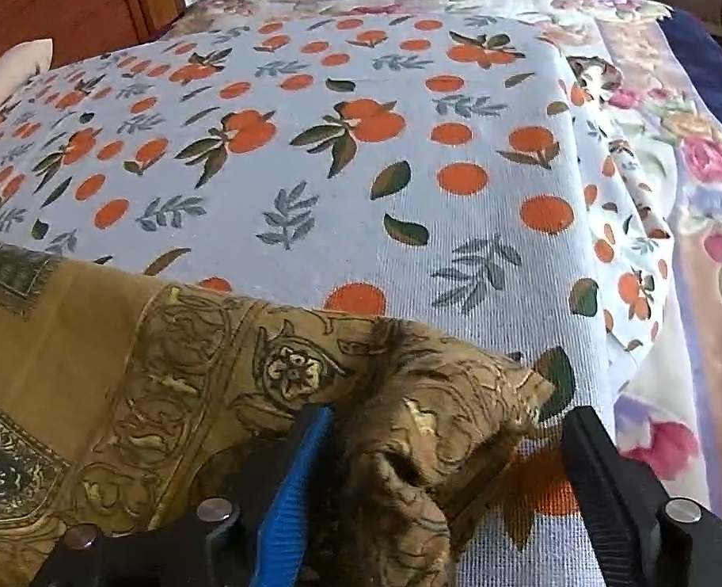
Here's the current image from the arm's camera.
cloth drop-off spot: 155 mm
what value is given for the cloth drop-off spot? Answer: 155 mm
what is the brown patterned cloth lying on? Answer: a pale cloth with an orange fruit print
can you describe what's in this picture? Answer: a gripper with black and blue fingers is reaching for a bunched-up brown patterned cloth on top of a pale fabric printed with oranges and leaves, with a pink floral fabric off to the side.
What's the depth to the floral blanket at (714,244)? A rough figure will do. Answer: ~47 centimetres.
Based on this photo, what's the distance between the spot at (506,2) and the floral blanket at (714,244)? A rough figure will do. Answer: ~79 centimetres.
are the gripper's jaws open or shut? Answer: open
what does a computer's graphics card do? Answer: it handles the work of drawing images and video for the screen.
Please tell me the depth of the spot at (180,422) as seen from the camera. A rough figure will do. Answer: ~13 centimetres.
